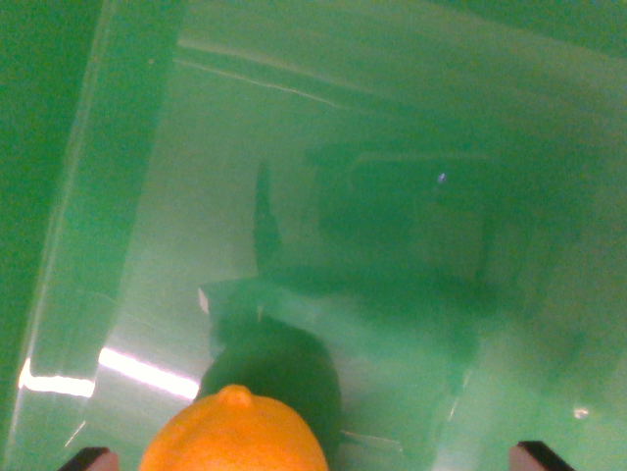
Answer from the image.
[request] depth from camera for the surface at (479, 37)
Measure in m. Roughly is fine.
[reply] Approx. 0.17 m.
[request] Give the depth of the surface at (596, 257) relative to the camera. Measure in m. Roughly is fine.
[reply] Approx. 0.18 m.
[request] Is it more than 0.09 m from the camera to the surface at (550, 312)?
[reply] Yes.
